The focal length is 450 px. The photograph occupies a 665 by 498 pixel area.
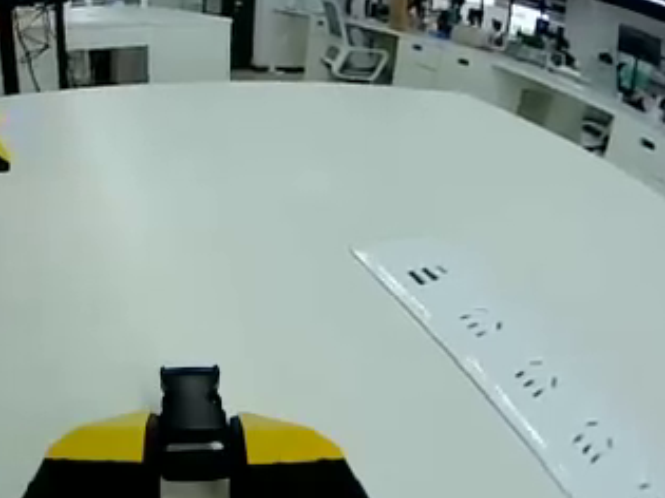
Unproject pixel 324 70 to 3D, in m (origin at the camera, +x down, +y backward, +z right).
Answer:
(-1.376, -3.296, -0.011)

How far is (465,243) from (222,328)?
173mm

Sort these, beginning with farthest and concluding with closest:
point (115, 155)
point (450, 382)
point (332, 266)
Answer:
point (115, 155), point (332, 266), point (450, 382)

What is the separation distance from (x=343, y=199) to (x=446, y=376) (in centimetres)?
16.0

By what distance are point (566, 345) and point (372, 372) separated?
0.12m

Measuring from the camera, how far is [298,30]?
13.601 ft

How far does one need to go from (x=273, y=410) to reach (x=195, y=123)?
0.33m

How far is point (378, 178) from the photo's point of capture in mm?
352

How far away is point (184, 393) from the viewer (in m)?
0.13

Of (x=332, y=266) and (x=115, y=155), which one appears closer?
(x=332, y=266)

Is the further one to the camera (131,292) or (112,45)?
(112,45)

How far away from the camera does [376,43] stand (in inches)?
117.56

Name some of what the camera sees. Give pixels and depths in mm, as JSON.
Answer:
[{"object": "large white bench", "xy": [157, 250], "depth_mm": 216}, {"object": "power strip", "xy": [537, 416], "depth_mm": 168}]

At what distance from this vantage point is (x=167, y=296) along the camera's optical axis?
0.616 ft

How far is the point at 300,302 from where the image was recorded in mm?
204

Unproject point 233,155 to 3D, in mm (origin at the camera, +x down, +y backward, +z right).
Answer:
(-75, -344, -78)

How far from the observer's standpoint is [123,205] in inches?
9.71

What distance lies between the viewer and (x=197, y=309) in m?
0.18
